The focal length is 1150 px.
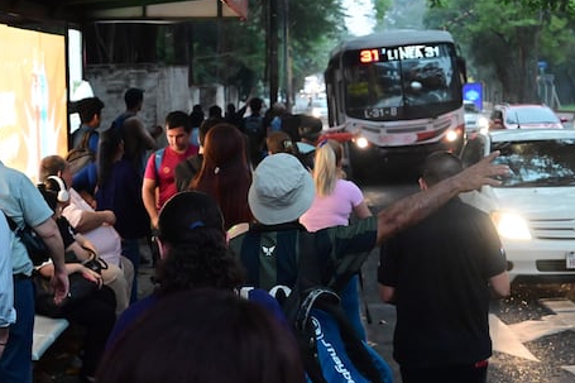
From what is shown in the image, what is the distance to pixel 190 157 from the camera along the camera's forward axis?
898cm

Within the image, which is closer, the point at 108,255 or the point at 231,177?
the point at 231,177

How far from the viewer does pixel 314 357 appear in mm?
3625

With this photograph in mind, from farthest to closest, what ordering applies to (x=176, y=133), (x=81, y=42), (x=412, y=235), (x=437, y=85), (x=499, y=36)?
(x=499, y=36)
(x=437, y=85)
(x=81, y=42)
(x=176, y=133)
(x=412, y=235)

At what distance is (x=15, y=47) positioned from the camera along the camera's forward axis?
958cm

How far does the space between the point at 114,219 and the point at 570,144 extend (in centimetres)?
598

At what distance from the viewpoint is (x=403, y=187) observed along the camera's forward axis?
24.2 m

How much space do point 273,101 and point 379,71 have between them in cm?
249

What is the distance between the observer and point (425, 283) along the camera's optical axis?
512 centimetres

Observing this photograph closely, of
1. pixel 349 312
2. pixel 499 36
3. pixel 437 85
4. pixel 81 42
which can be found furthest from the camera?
pixel 499 36

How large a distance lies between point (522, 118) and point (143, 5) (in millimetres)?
17067

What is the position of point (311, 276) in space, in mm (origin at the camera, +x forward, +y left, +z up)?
(4205, -88, -310)

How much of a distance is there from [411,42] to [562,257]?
15371 mm

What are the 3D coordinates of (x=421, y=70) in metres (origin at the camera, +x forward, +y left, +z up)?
(25.45, -2.98, 2.70)

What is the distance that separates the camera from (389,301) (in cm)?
529

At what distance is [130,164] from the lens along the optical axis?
31.4 ft

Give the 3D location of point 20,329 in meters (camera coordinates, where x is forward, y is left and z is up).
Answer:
(5.95, 1.37, -0.71)

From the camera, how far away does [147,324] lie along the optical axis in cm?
164

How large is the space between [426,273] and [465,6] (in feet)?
223

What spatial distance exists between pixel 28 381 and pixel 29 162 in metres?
3.87

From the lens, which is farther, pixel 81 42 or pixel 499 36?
pixel 499 36

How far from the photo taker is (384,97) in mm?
25476
